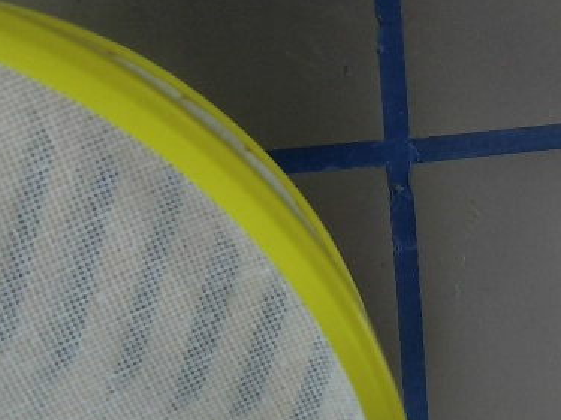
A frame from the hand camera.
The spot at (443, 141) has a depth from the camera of 27.2 centimetres.
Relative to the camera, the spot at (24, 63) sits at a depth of 11.7 centimetres.
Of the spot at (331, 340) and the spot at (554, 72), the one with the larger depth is the spot at (554, 72).
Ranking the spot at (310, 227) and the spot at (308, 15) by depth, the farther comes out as the spot at (308, 15).
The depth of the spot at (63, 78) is 11.7 centimetres.
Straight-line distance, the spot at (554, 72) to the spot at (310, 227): 17.8 centimetres.
